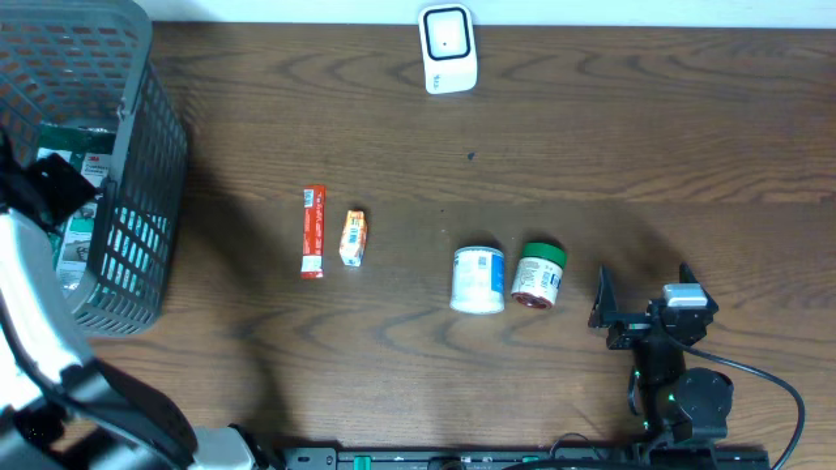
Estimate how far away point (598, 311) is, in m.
0.710
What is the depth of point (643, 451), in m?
0.654
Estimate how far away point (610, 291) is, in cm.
72.6
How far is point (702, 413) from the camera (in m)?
0.588
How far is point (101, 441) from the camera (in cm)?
44.4
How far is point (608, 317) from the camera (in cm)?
70.3
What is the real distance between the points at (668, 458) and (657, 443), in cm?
1.8
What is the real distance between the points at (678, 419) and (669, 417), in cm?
1.4
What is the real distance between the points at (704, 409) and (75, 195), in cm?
71.6
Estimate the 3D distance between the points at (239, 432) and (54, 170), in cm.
36.7
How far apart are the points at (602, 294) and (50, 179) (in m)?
0.655
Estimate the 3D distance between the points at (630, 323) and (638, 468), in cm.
15.9
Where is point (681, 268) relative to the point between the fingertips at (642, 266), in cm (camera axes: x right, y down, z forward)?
4.8, 0.1, -0.6
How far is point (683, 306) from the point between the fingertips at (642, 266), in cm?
7.1
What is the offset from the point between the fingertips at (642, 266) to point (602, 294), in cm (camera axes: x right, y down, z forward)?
-6.3, 3.1, -4.0
